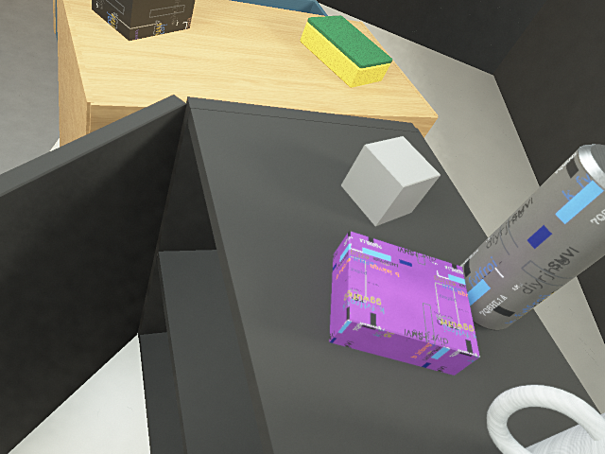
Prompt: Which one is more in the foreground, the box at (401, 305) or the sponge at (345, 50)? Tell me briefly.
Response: Looks like the box.

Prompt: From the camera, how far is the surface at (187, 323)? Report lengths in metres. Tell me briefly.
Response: Roughly 0.468m from the viewpoint.

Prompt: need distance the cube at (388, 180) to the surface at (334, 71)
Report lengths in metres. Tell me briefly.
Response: That's roughly 0.344m.

